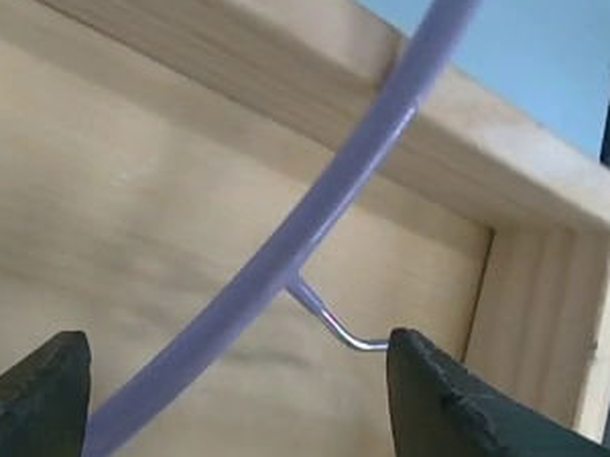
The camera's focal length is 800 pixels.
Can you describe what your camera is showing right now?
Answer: A lavender, tube-like bar with a bent silver metal piece attached crosses over a shallow light-wood box, with two dark gripper fingers at the bottom edge.
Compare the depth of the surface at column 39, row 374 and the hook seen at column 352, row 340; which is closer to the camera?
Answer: The surface at column 39, row 374
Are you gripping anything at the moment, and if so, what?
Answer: Your fingers are open with nothing clearly gripped, though the end of a bent metal wire reaches your right finger.
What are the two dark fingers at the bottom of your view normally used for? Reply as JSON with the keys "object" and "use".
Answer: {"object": "gripper fingers", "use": "grasping and holding objects"}
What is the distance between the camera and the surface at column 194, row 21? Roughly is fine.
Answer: 173mm
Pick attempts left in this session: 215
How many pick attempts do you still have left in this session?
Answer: I have 215 pick attempts left.
